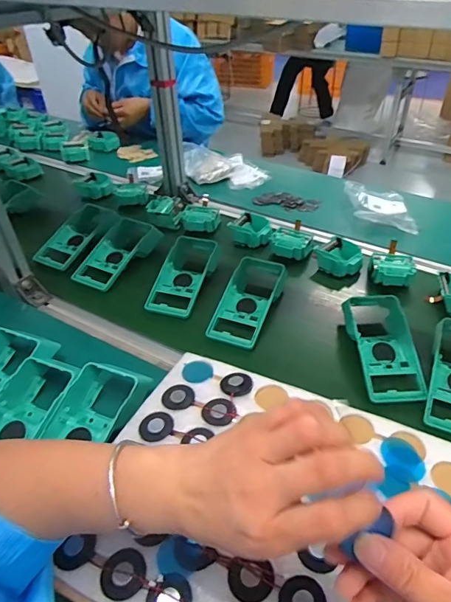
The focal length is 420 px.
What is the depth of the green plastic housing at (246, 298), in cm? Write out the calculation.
Opposite edges: (268, 260), (226, 344)
True size: about 15.8 cm
Size in the image = sqrt((268 - 226)^2 + (344 - 260)^2) = 94 px
Depth = focal length * true size / size in the image = 420 * 15.8 / 94 = 70.6 cm
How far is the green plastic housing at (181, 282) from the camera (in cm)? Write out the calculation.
Opposite edges: (203, 238), (163, 315)
True size: about 15.8 cm
Size in the image = sqrt((203 - 163)^2 + (315 - 238)^2) = 87 px
Depth = focal length * true size / size in the image = 420 * 15.8 / 87 = 76.3 cm
